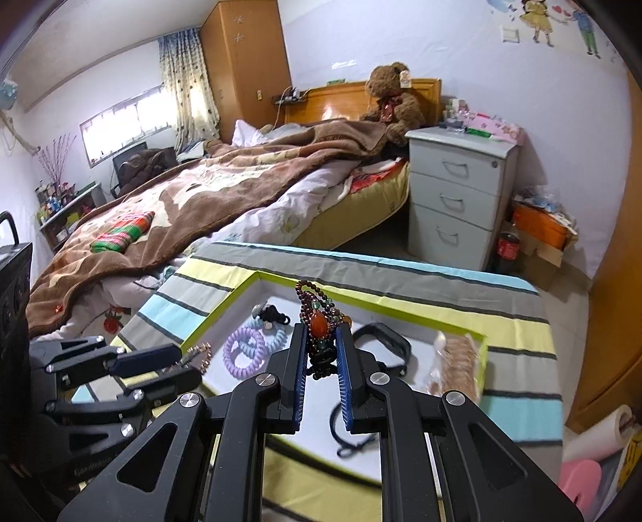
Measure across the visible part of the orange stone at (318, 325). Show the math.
Actual span ≈ 1.3 cm
Endpoints: (318, 337), (320, 312)
Span in the image = sqrt((320 - 318)^2 + (337 - 312)^2) = 25 px
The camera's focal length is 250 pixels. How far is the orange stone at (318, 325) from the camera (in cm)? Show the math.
Depth = focal length * actual span / span in the image = 250 * 1.3 / 25 = 13.0 cm
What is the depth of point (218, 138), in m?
2.321
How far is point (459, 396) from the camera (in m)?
0.065
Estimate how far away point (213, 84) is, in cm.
185.9
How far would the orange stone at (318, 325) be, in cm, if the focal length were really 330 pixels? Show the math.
Depth = focal length * actual span / span in the image = 330 * 1.3 / 25 = 17.2 cm
